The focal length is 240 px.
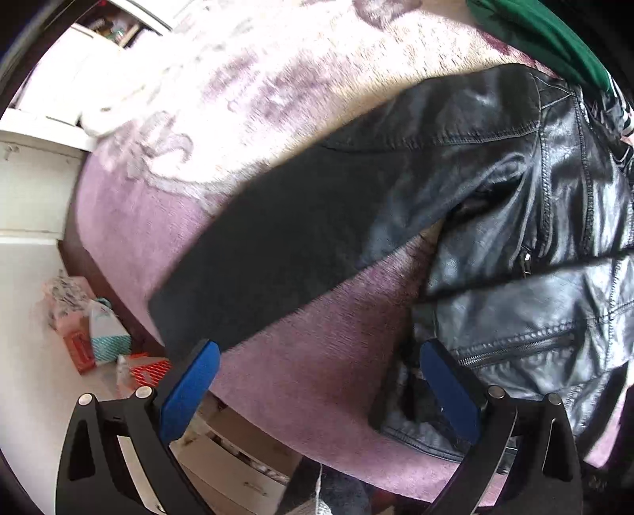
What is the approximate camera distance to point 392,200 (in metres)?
0.181

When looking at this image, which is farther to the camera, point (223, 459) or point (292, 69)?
point (223, 459)

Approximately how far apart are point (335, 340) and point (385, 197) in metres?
0.130

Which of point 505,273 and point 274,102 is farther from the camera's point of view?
point 274,102

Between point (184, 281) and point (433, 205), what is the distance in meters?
0.268

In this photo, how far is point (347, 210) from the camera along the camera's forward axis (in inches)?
7.63

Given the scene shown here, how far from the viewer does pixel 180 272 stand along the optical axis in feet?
0.839

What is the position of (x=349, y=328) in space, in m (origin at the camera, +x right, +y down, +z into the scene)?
(0.027, 0.052, 0.205)

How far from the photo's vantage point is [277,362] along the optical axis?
0.733ft

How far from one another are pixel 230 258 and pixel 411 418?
230 mm

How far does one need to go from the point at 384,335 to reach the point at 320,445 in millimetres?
149

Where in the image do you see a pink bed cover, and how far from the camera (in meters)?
(309, 356), 0.215 meters

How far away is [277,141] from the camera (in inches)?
9.15

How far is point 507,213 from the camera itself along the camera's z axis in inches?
5.98

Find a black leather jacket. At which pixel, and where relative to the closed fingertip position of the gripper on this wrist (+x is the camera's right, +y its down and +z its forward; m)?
[515,221], offset (0.169, -0.075, 0.023)

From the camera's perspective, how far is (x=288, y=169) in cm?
21.9

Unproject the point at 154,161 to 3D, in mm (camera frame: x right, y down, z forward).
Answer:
(-259, -171, 290)

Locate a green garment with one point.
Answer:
[546,31]

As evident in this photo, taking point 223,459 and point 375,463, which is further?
point 223,459

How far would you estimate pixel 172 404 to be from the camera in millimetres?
64
